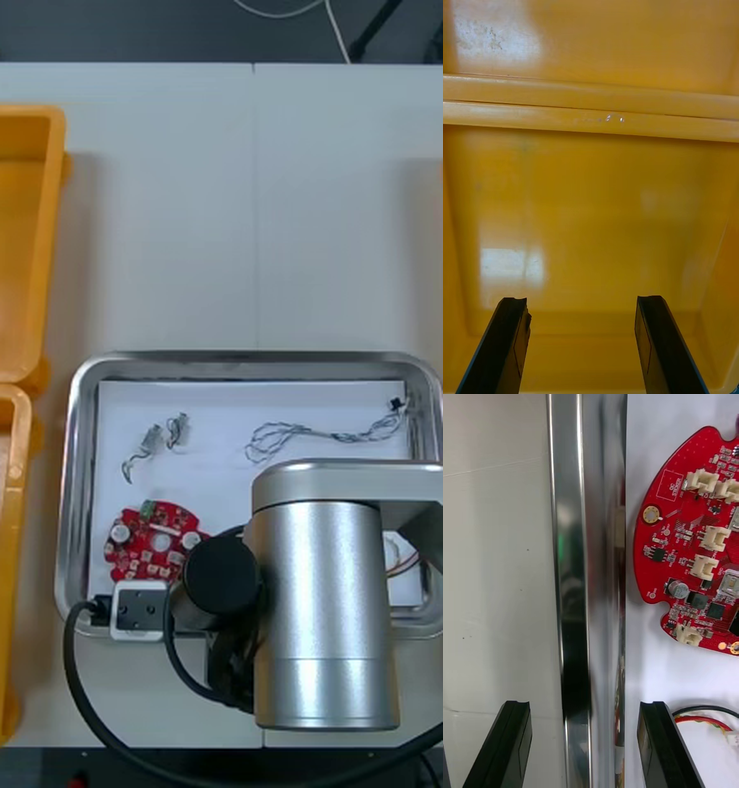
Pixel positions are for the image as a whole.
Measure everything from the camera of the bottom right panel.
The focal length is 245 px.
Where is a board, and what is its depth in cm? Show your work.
Location: (696, 554)
Opposite edges: (685, 440), (685, 643)
Apparent span = 643 - 440 = 203 px
Actual span ≈ 7.4 cm
Distance = focal length * actual span / apparent span = 245 * 7.4 / 203 = 8.9 cm
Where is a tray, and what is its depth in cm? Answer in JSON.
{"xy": [574, 548], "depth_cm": 7.9}
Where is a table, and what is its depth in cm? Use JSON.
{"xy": [499, 548], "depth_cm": 11.6}
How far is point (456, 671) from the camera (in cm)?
13.6
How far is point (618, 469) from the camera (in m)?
0.096
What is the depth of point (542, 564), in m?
0.114
